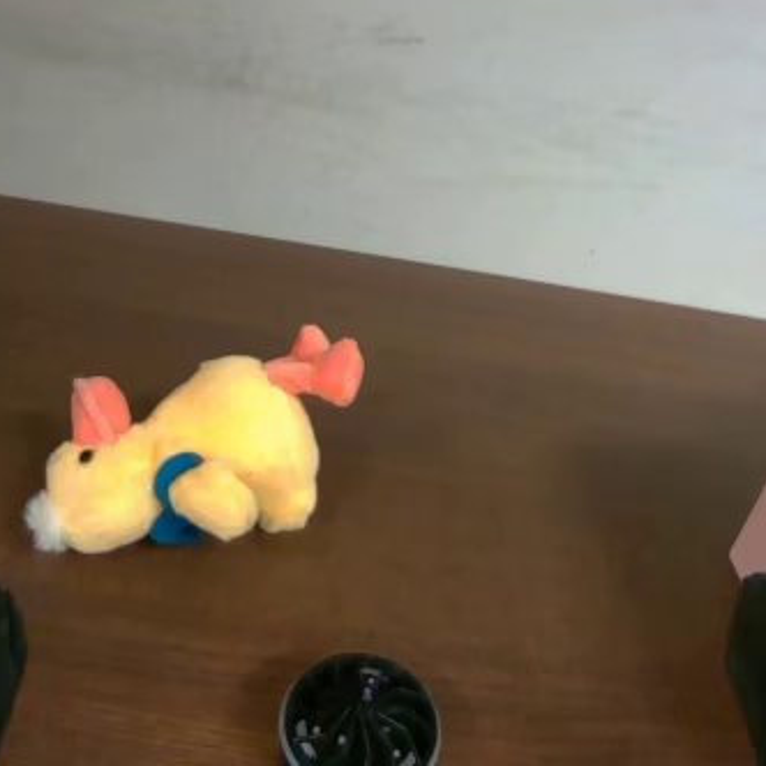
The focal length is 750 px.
The lateral and vertical move bringing the gripper in line with the black disc is 0.6 centimetres left and 13.6 centimetres down.
The distance from the fingertips to the yellow plush toy is 21.9 centimetres.
The along-axis distance from the fingertips to the black disc works out to 9.1 centimetres.
